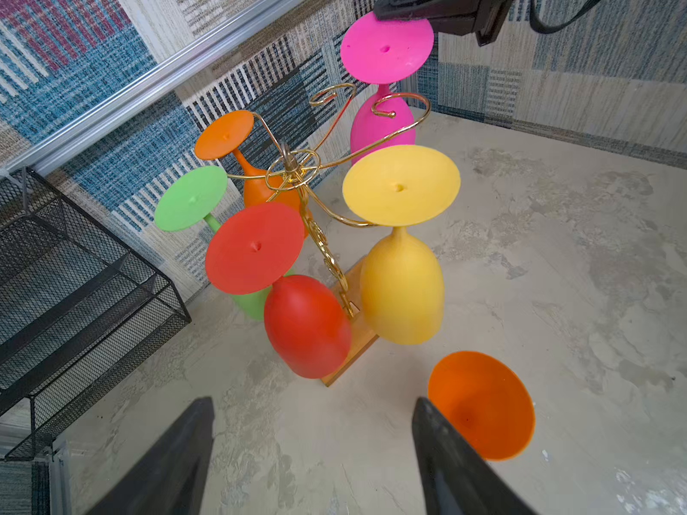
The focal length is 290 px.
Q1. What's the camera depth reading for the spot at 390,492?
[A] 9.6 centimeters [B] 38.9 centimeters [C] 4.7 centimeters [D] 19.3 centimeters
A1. [B]

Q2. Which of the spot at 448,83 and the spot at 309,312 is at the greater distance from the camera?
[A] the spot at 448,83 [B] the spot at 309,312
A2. [A]

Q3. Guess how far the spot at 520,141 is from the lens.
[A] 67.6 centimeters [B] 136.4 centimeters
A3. [A]

